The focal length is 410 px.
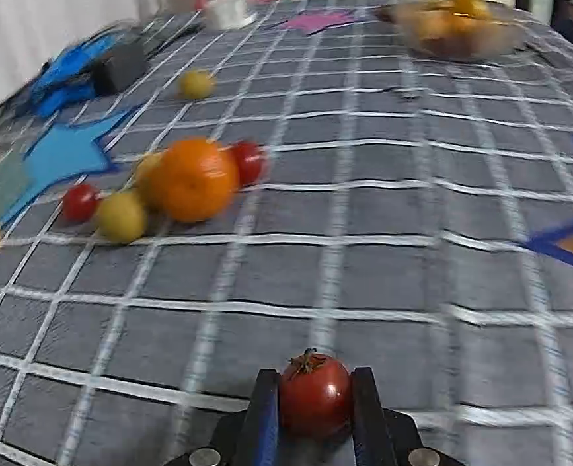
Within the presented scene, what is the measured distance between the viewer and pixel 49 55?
89.6 cm

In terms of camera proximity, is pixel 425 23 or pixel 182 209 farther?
pixel 425 23

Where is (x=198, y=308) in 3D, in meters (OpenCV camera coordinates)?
(-0.035, 0.029, 0.156)

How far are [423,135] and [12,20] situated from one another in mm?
1042

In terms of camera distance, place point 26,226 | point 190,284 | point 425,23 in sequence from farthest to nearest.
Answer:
1. point 425,23
2. point 26,226
3. point 190,284

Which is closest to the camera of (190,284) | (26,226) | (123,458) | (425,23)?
(123,458)

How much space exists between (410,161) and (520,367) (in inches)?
4.88

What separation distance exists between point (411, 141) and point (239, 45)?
276 mm

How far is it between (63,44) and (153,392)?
1.37 metres

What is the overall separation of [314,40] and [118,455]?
1.302 ft

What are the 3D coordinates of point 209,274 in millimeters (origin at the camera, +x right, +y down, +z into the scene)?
(-32, 17, 168)

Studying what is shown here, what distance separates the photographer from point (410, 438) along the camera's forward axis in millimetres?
78

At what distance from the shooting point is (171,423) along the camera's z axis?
4.78 inches

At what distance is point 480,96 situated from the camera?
0.26m

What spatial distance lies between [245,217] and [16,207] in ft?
0.60

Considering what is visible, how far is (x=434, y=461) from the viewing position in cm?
6.7

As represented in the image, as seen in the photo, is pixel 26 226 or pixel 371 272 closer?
pixel 371 272

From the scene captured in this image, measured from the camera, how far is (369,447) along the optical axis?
0.07m

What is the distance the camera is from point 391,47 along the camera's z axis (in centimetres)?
35.2

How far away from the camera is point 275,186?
0.21 metres

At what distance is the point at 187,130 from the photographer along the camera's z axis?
27.1 centimetres

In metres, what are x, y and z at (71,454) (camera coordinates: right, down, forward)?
(-0.078, 0.075, 0.115)

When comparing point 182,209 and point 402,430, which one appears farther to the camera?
point 182,209
